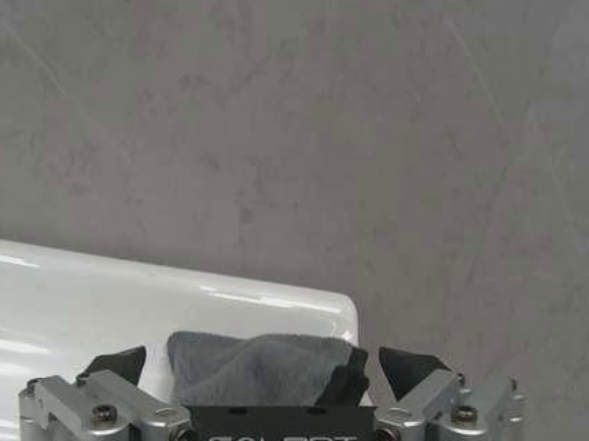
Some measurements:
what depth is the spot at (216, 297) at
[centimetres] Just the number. 30.9
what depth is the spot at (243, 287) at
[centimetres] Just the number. 31.5
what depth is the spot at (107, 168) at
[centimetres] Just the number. 30.2
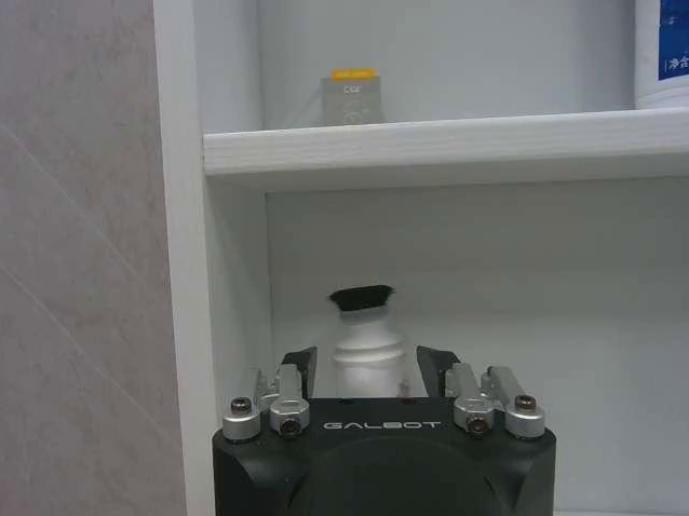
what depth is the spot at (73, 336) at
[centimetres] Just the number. 30.2
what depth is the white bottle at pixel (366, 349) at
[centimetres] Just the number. 20.2
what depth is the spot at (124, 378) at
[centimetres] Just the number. 29.9
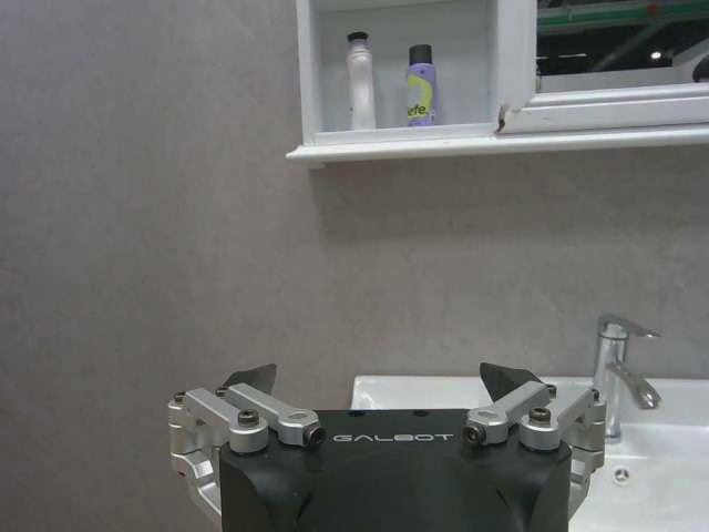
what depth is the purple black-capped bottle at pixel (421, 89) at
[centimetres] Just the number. 59.7
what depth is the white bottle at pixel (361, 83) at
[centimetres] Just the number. 61.5
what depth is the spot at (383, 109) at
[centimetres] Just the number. 71.1
